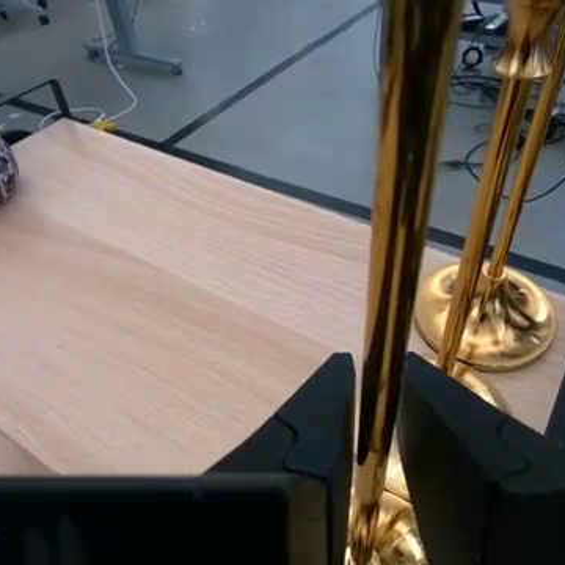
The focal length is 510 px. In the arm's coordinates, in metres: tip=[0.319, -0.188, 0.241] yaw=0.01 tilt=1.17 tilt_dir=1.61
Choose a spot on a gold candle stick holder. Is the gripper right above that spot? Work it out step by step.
Gold candle stick holder: pixel (493, 331)
Where the gripper would land: (372, 531)
Error right in the image ≈ 0.061 m
Error up in the image ≈ 0.087 m
Image right, in the arm's axes = (cos(yaw), sin(yaw)) = (cos(0.01), sin(0.01)) = (1.000, 0.010)
Image up, in the arm's axes = (-sin(yaw), cos(yaw)) = (-0.010, 1.000)
Move = error right × image right + error up × image up = 0.061 × (1.000, 0.010) + 0.087 × (-0.010, 1.000) = (0.060, 0.088) m
New position = tip + move = (0.319, -0.188) + (0.060, 0.088) = (0.379, -0.100) m
Length of the move = √(0.060² + 0.088²) = 0.107 m
Lined up (within 0.02 m)? 0.107 ≥ 0.02, so no
